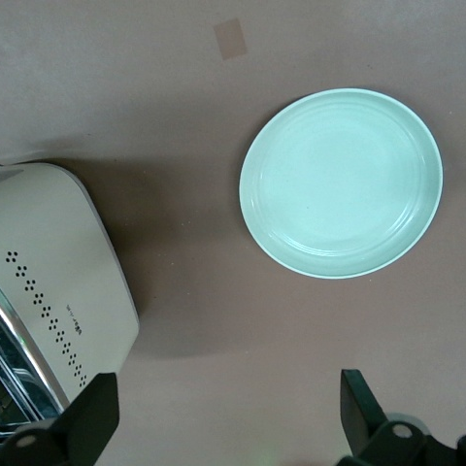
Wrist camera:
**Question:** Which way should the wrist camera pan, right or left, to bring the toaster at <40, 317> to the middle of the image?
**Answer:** left

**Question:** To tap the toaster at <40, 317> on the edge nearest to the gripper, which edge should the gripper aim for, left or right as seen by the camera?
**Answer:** right

